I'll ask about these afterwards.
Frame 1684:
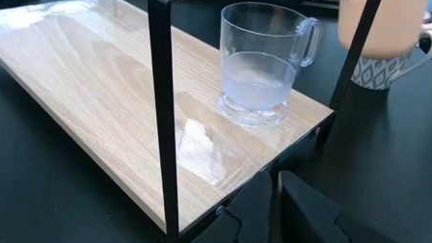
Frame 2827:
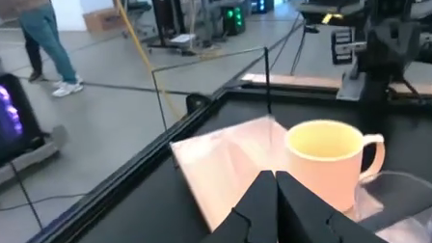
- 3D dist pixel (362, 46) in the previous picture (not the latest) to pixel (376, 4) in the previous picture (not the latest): 1.5 inches.
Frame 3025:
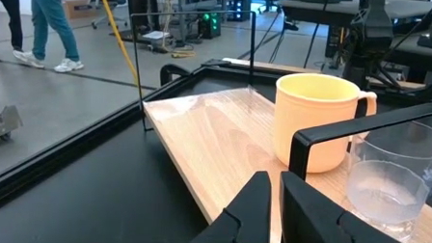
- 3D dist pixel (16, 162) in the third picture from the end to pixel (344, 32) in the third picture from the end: 13.8 inches.
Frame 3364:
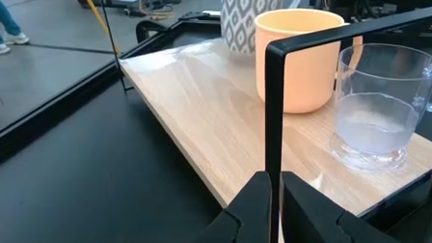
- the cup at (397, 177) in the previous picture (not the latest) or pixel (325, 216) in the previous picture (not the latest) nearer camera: Pixel (325, 216) in the previous picture (not the latest).
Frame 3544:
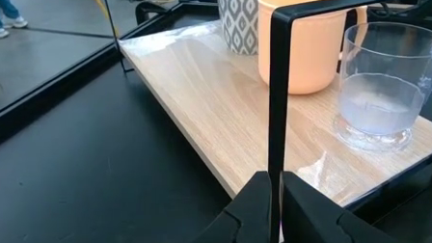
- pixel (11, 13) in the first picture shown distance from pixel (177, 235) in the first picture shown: 15.0 inches.
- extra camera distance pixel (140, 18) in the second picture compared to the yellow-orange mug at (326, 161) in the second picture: 227.7 inches.
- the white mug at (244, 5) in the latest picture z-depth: 14.9 inches.
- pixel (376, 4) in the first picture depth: 9.0 inches.
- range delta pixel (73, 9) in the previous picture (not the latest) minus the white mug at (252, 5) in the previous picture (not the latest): 183.9 inches.
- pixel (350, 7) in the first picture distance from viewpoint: 12.1 inches.
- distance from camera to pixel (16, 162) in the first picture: 11.7 inches.
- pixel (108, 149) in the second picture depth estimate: 102.8 inches.
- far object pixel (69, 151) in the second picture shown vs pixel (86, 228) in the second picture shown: Pixel (69, 151) in the second picture shown.
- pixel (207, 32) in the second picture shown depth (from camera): 213.6 inches.
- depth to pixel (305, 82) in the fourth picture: 11.8 inches.
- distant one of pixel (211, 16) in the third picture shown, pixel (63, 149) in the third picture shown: Pixel (211, 16) in the third picture shown.
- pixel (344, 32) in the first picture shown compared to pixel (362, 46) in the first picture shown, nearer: Pixel (362, 46) in the first picture shown.
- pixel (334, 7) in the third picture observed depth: 41.8 inches.
